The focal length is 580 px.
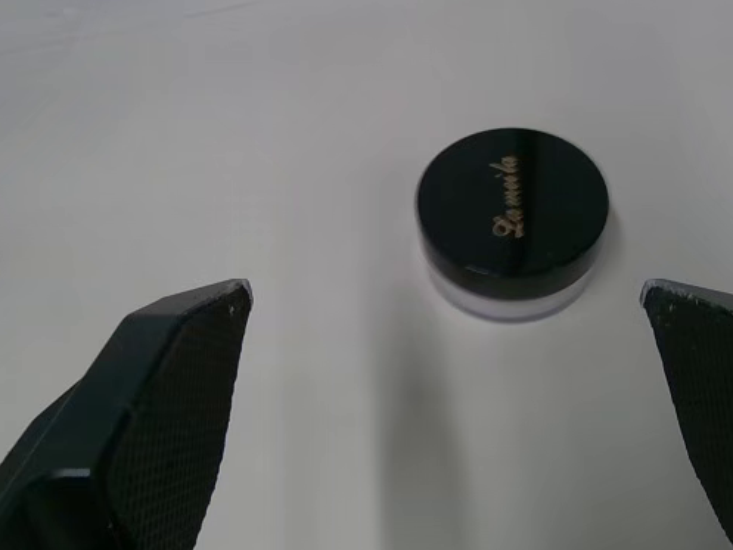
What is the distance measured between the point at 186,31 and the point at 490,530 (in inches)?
9.92

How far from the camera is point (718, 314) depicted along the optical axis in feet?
0.25

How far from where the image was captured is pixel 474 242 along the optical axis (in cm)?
15.6

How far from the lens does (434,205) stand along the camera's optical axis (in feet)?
0.54

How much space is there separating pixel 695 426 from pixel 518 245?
0.08 metres

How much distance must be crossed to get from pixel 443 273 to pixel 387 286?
0.02 m

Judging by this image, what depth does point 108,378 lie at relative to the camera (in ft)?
0.22

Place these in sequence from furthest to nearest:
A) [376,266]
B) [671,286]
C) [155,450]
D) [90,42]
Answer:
[90,42] > [376,266] > [671,286] > [155,450]

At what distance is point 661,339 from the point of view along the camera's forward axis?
3.64 inches

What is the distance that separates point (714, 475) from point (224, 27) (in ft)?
0.88

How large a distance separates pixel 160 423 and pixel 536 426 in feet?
0.34

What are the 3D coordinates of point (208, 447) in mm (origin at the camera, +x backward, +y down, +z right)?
(-81, 23, -21)

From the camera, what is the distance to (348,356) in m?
0.17

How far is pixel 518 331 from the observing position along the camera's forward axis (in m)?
0.16

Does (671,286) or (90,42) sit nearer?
(671,286)

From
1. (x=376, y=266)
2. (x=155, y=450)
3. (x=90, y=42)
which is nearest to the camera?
(x=155, y=450)

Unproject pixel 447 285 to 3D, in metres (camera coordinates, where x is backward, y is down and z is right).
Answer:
(-0.168, 0.003, 0.023)

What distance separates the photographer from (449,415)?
154 millimetres

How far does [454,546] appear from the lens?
136 mm

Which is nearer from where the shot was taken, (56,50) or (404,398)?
(404,398)

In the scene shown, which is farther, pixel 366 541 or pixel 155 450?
pixel 366 541

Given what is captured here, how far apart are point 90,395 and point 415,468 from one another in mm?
100

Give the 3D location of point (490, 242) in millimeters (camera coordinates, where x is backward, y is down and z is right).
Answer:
(-155, -9, 33)
